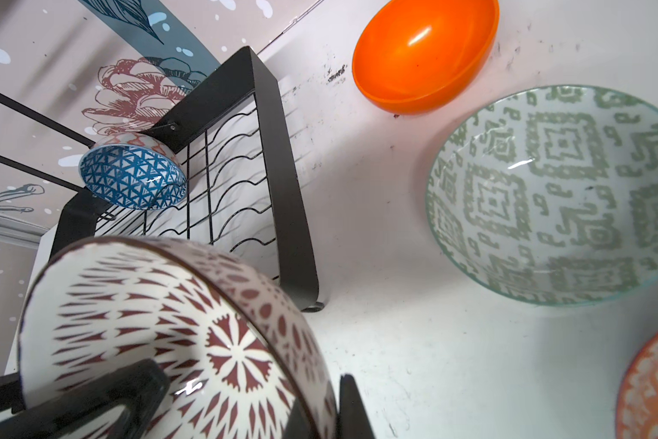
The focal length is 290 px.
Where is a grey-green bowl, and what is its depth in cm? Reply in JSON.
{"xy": [564, 192], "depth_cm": 18.8}
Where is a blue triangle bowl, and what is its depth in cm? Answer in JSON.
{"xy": [132, 180], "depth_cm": 40.2}
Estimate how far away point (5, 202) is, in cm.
62.8
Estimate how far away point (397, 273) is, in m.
0.237
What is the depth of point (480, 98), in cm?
24.8
